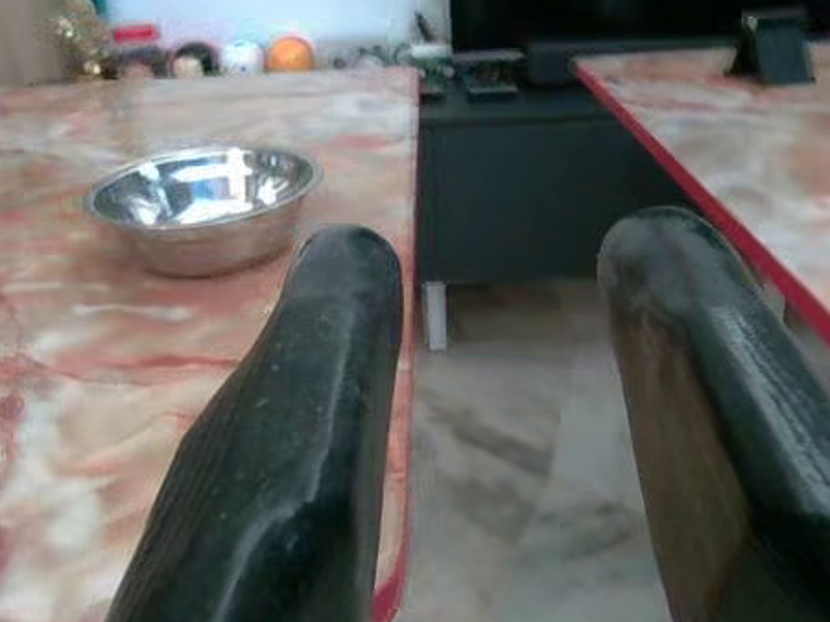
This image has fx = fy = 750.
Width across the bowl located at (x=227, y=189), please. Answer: 0.127 metres.
